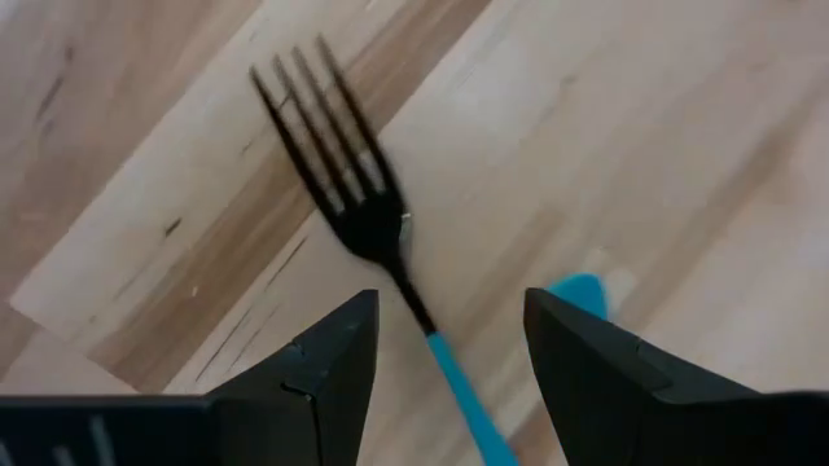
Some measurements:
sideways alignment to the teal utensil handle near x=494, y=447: right by 0.5 inches
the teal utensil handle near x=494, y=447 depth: 5.0 inches
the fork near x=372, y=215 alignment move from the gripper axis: left by 0.9 inches, up by 0.8 inches
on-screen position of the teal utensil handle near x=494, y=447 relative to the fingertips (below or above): below
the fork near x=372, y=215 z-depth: 4.6 inches
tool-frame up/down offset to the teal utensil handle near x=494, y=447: down by 1.9 inches
